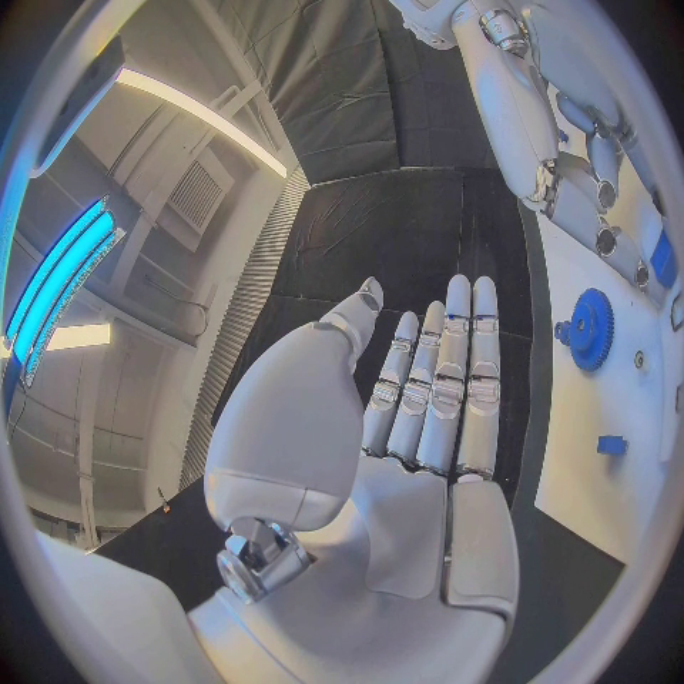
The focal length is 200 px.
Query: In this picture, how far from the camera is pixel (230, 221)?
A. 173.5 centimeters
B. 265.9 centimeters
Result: A.
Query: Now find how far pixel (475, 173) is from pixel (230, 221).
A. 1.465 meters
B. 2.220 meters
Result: B.
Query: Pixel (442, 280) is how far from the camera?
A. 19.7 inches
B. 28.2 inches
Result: B.
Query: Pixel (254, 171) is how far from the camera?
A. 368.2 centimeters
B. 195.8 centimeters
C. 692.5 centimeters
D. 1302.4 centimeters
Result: B.
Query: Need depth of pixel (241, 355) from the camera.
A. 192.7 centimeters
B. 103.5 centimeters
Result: B.
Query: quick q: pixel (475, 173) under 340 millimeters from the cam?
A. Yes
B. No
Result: B.
